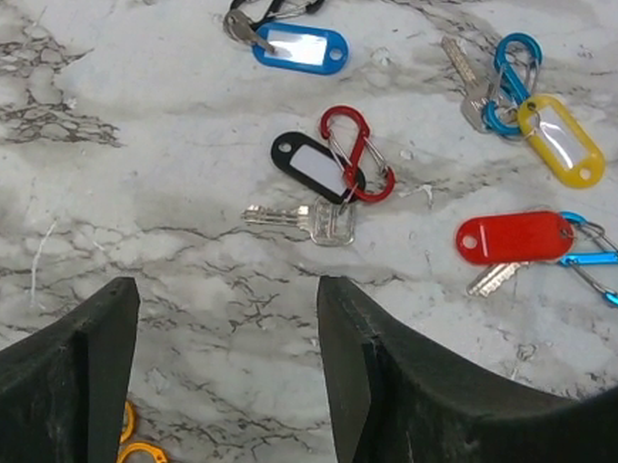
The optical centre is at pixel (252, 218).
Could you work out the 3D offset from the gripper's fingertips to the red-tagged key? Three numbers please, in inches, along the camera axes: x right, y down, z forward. (5.1, -0.4, 3.8)
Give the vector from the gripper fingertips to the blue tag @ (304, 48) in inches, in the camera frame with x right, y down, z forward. (1.3, -4.1, 5.1)
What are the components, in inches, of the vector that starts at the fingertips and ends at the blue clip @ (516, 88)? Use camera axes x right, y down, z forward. (5.2, -3.1, 4.4)
